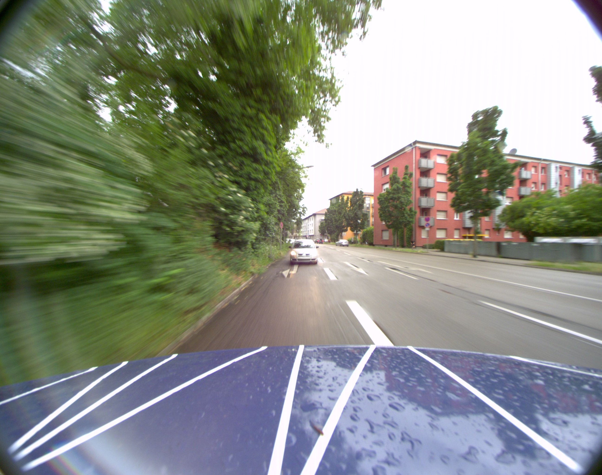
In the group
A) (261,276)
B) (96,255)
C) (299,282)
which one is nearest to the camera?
(96,255)

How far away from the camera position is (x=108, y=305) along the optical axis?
8.84 feet

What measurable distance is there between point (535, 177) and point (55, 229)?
55.3m

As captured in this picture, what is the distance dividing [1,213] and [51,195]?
0.41 m

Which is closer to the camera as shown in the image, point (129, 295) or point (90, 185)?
point (90, 185)

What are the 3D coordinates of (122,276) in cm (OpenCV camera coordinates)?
(-235, 48, 276)

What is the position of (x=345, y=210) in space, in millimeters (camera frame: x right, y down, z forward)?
(10711, -7284, 52532)

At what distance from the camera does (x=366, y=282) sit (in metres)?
8.37

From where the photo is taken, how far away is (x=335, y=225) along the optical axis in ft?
173

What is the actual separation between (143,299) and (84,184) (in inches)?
65.1

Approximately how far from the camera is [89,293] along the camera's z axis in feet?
8.59

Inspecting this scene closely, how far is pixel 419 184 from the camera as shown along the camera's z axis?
98.3 ft

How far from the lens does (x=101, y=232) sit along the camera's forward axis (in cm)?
205

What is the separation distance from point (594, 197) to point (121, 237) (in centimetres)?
3280

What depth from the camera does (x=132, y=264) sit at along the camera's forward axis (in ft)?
10.0

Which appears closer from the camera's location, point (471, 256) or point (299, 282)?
point (299, 282)

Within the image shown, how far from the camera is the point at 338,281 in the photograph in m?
8.72

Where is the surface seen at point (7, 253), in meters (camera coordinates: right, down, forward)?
(-2.09, 0.10, 1.50)

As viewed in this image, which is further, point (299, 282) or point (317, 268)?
point (317, 268)

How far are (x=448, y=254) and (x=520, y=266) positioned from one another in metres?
8.92

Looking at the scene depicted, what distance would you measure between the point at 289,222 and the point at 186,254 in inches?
1305

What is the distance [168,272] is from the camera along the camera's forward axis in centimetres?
425

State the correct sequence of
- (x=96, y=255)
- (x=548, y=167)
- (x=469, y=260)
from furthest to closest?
(x=548, y=167) → (x=469, y=260) → (x=96, y=255)
